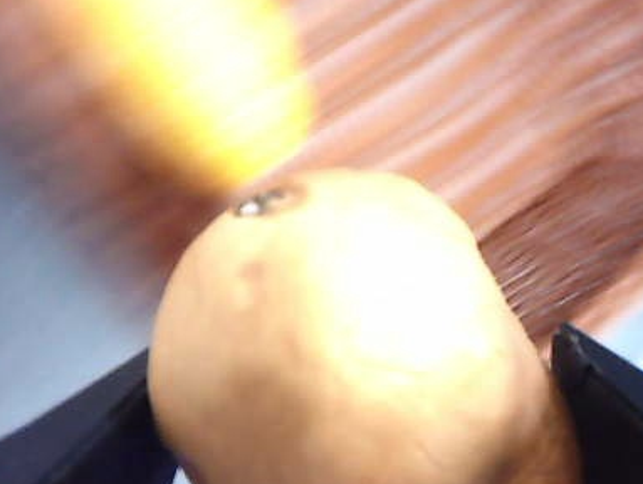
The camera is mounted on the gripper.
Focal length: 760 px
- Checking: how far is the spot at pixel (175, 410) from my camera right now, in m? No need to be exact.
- 0.11 metres
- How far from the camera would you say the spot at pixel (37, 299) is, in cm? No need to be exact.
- 34 centimetres
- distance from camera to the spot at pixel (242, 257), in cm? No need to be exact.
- 11 centimetres
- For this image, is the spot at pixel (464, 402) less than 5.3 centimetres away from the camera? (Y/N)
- N
